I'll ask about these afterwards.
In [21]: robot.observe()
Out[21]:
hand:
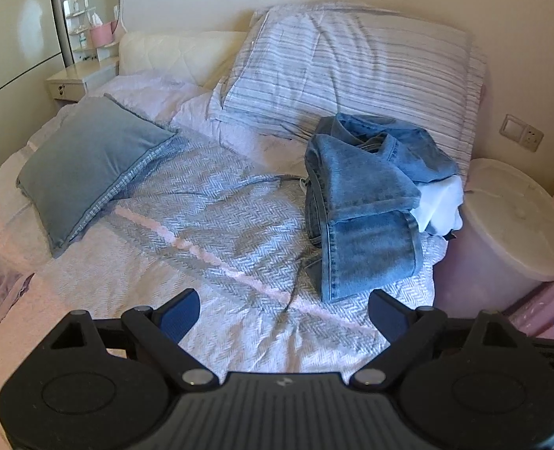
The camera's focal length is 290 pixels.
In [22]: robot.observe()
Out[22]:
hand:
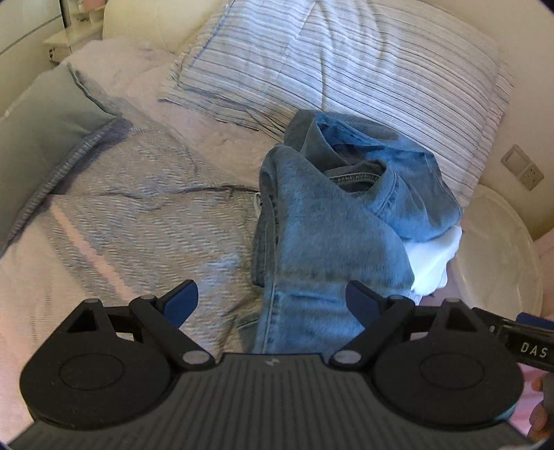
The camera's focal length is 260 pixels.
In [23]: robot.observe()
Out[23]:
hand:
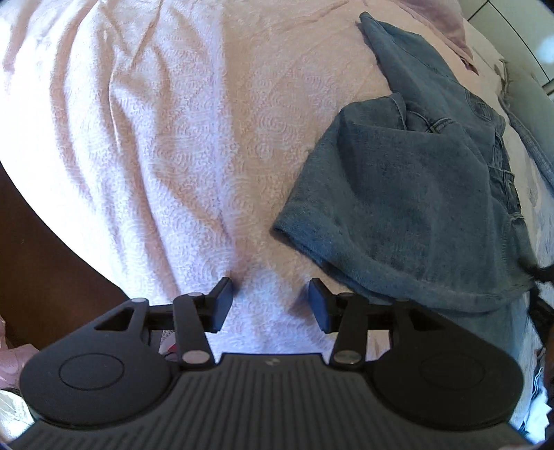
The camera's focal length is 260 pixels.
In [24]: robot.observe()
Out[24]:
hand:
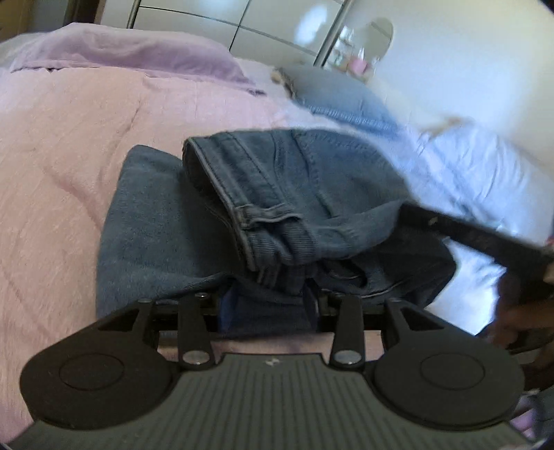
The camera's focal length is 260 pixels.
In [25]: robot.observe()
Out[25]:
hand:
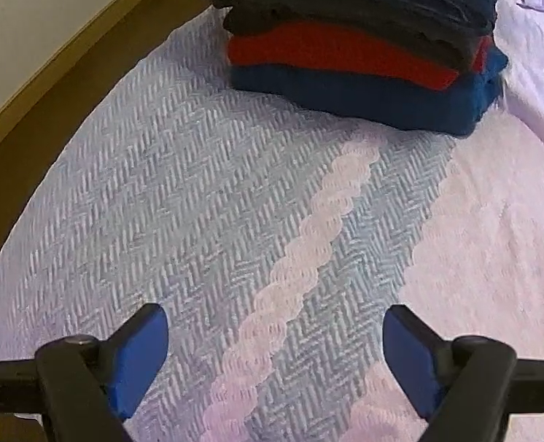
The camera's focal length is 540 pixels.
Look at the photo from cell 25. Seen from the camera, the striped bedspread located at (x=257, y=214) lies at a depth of forty-six centimetres.
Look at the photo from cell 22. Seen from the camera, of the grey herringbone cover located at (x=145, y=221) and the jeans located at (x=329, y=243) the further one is the grey herringbone cover.
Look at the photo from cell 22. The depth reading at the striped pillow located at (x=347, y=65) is forty-one centimetres.
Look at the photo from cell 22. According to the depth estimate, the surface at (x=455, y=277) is forty-six centimetres from the camera.
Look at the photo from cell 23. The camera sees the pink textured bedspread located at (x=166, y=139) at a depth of sixteen centimetres.
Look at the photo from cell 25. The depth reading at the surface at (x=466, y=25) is forty-four centimetres.
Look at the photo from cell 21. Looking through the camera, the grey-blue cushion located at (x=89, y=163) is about sixty centimetres away.
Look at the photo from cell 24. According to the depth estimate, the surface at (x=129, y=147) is thirty centimetres from the camera.
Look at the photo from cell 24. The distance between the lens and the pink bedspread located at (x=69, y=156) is twenty-three centimetres.
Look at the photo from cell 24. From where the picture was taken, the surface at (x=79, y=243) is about sixteen centimetres away.
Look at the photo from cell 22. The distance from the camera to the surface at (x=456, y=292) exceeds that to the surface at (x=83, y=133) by seven centimetres.
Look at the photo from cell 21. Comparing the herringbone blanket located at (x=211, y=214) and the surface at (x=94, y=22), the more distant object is the surface at (x=94, y=22).
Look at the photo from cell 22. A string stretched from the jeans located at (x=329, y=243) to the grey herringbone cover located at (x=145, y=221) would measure thirty-two centimetres.
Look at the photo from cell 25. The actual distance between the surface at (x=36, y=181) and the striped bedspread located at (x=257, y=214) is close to one hundred one centimetres.
